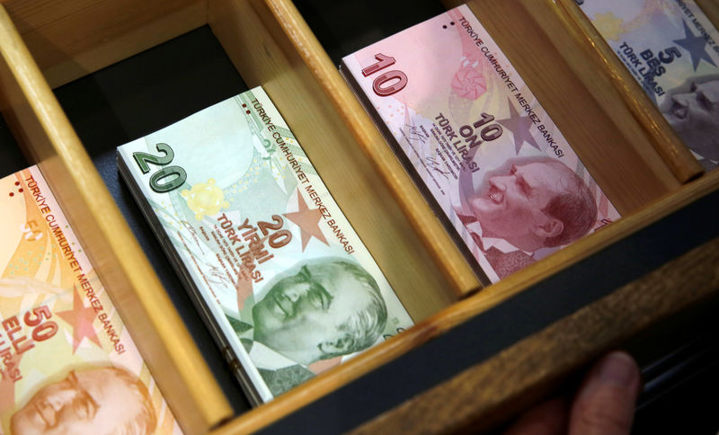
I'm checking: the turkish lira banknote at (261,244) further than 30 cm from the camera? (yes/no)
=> yes
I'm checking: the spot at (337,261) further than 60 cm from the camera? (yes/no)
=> no
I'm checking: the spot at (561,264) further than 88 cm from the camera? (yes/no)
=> no
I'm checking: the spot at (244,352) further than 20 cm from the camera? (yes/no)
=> yes
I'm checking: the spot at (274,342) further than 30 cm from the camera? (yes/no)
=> yes
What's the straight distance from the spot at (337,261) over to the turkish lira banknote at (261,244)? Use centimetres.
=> From the spot at (337,261) to the turkish lira banknote at (261,244) it is 3.3 cm.
